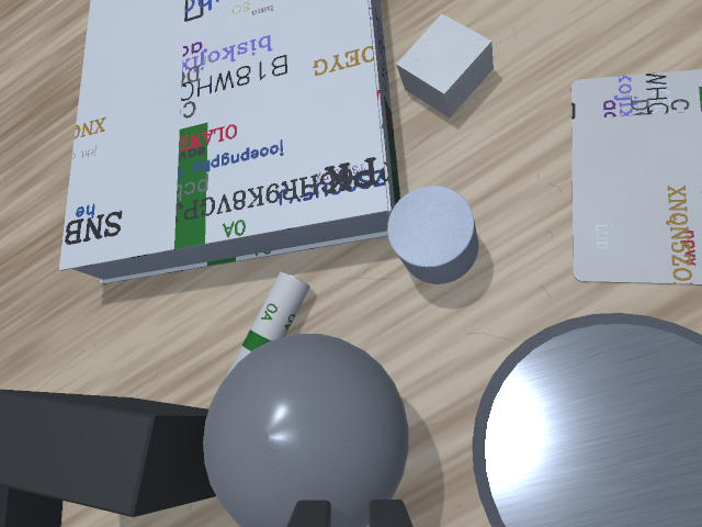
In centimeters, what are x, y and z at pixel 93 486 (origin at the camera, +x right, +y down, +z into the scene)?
(-7.4, 6.4, 14.8)

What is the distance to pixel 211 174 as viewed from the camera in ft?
0.731

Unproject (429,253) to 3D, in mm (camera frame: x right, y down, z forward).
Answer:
(28, -4, 185)

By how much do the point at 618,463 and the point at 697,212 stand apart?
10.0 centimetres

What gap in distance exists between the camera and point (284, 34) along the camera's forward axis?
0.233m

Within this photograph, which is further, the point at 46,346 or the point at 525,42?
the point at 46,346

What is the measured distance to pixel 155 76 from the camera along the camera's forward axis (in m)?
0.250

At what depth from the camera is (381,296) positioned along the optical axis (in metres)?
0.213

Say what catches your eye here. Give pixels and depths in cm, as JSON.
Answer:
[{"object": "battery", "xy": [274, 314], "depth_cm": 20.9}, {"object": "cylinder", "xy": [433, 234], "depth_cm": 18.6}, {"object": "block", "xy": [29, 509], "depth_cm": 21.3}, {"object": "ball", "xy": [305, 433], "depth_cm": 14.0}, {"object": "box", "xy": [103, 450], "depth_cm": 15.0}, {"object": "card", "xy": [637, 178], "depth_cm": 19.5}]

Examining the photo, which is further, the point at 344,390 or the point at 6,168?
the point at 6,168

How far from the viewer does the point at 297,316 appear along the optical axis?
8.70 inches

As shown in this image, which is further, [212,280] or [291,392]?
[212,280]

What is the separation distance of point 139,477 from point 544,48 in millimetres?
223

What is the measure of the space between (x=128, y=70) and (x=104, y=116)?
26mm

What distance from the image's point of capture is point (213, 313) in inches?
9.20

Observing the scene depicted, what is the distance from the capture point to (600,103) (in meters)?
0.207

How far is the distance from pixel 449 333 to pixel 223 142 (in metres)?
0.126

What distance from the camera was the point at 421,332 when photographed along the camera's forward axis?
0.203 metres
